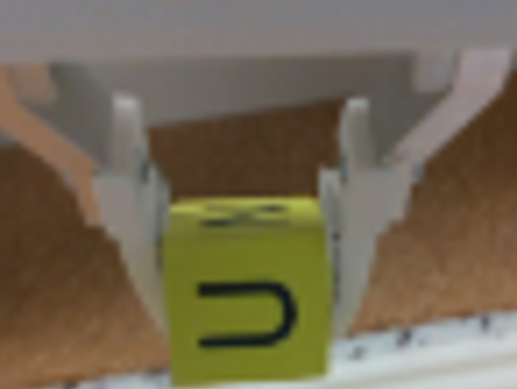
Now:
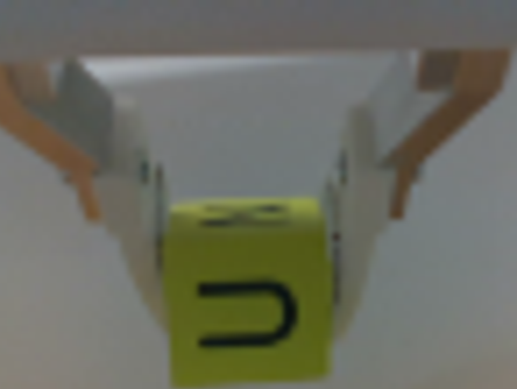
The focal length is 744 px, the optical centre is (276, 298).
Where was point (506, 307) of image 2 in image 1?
out of view
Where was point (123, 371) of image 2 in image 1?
out of view
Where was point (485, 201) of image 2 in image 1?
out of view
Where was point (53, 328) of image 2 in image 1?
out of view
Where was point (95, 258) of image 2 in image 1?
out of view
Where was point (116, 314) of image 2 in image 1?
out of view
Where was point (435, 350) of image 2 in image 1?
out of view
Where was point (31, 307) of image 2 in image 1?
out of view
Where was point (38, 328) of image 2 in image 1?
out of view
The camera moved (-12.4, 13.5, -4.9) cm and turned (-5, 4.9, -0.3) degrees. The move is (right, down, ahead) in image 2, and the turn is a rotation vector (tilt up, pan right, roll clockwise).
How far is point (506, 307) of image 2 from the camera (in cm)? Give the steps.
Same point in image 1: out of view, so can't triangulate
Depth: about 37.2 cm
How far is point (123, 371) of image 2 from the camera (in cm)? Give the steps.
Same point in image 1: out of view, so can't triangulate
Depth: about 34.5 cm
